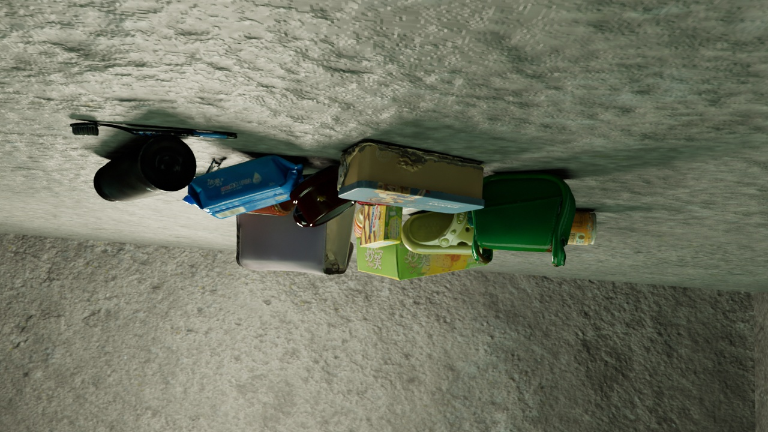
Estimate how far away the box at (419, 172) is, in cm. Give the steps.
Endpoints: (338, 167), (482, 187)
True size ≈ 17.7 cm
Size in pixels = √((482 - 338)² + (187 - 167)²) = 145 px
Focal length ≈ 550 px
Distance from the camera = focal length · true size / size in pixels = 550 · 17.7 / 145 = 67.1 cm
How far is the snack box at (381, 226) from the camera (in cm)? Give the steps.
Endpoints: (354, 225), (402, 225)
True size ≈ 7.9 cm
Size in pixels = 402 - 354 = 48 px
Distance from the camera = focal length · true size / size in pixels = 550 · 7.9 / 48 = 90.5 cm
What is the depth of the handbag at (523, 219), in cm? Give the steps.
Endpoints: (470, 213), (575, 213)
True size ≈ 13.5 cm
Size in pixels = 575 - 470 = 105 px
Distance from the camera = focal length · true size / size in pixels = 550 · 13.5 / 105 = 70.7 cm
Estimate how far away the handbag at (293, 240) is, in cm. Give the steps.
Endpoints: (236, 245), (353, 245)
True size ≈ 19.6 cm
Size in pixels = 353 - 236 = 117 px
Distance from the camera = focal length · true size / size in pixels = 550 · 19.6 / 117 = 92.1 cm
